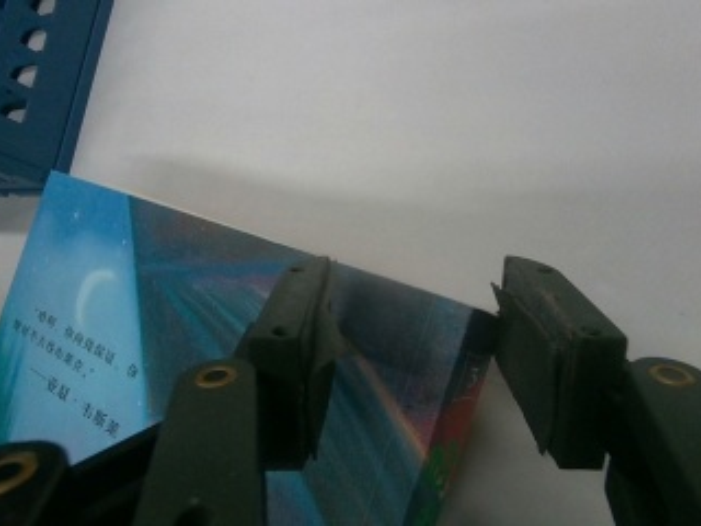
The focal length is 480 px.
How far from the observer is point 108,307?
16.1 cm

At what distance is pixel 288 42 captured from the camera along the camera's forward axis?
0.188 m

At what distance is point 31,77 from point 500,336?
0.297m

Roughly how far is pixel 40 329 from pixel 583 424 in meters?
0.181

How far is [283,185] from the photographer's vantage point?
0.175 m

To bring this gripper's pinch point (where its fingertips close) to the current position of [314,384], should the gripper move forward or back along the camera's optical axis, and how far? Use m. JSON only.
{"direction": "back", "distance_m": 0.034}

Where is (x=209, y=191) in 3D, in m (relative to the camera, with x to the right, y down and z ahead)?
(-0.056, -0.028, 0.192)

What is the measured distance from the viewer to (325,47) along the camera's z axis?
179mm

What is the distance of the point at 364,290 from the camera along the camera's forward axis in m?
0.108

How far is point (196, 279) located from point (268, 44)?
0.357 ft

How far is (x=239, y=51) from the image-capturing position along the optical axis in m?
0.200

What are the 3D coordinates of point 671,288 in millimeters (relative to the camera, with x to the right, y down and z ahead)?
(78, 6, 111)

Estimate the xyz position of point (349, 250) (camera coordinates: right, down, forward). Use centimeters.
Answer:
(0.0, -0.4, 15.6)

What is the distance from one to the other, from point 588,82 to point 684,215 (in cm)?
4.6

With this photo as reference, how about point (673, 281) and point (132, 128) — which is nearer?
point (673, 281)

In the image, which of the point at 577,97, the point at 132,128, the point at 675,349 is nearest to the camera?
the point at 675,349

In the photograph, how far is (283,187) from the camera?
0.572 ft

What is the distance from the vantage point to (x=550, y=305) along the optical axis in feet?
0.250

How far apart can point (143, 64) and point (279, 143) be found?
0.331 ft

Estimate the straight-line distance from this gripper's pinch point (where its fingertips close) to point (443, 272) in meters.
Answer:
0.031

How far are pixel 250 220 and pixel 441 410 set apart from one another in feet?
0.346

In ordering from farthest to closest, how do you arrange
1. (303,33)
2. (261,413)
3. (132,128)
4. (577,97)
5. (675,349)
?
(132,128), (303,33), (577,97), (675,349), (261,413)

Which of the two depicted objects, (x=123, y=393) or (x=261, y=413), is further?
(x=123, y=393)

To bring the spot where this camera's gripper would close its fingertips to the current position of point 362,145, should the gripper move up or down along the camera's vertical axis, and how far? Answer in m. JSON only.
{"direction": "up", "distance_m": 0.046}

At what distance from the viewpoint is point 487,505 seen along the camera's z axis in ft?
0.398

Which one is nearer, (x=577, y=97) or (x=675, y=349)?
(x=675, y=349)

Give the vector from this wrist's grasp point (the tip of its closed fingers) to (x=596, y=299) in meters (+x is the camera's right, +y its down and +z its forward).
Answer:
(0.049, 0.003, 0.007)
